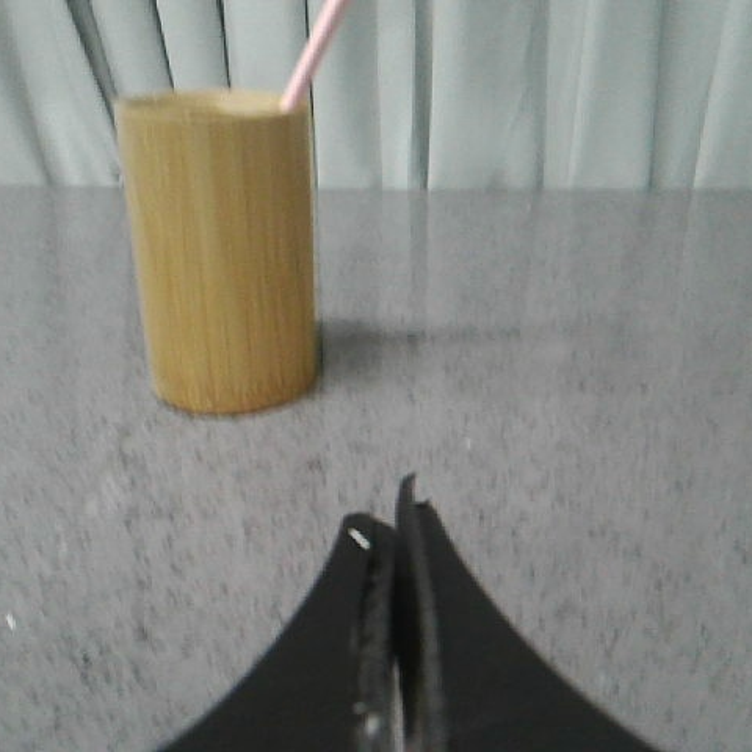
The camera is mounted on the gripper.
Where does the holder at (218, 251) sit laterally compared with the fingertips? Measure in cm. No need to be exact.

That's 7 centimetres left.

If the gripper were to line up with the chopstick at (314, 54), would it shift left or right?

Left, judging by the image.

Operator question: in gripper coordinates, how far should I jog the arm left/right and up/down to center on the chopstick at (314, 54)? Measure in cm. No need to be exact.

Go 3 centimetres left and 8 centimetres up.

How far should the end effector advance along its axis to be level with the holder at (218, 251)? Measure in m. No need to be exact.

Roughly 0.22 metres ahead of the tips.

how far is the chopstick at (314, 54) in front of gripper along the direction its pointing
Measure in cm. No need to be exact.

25 centimetres from the fingertips.

